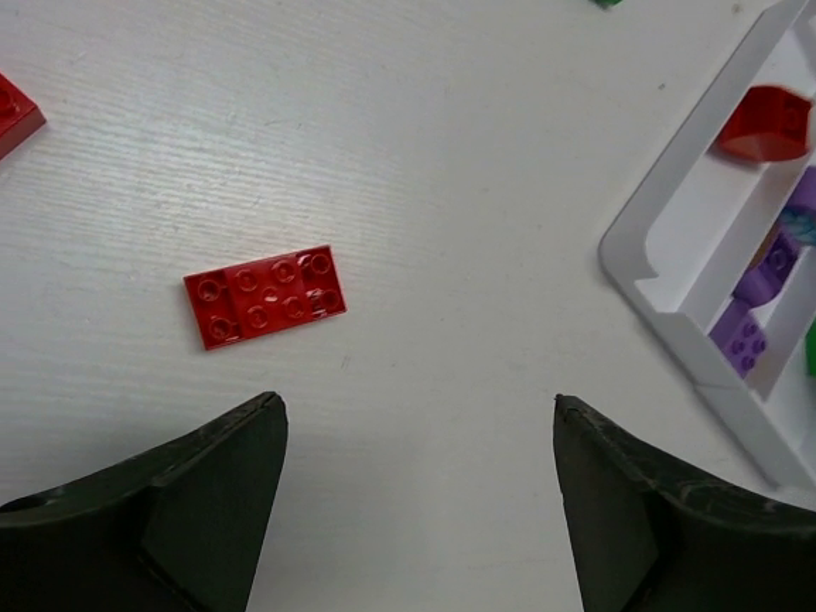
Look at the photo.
- If the goal is to move the gripper away from the purple brick at (738,338), is the correct sideways direction left or right?
- Left
- Does the white tray at (682,240) need moving right or left to be centred horizontally in the frame?
- Left
- Looking from the white tray at (682,240) in the image, is the purple brick at (738,338) up or down?
- Down
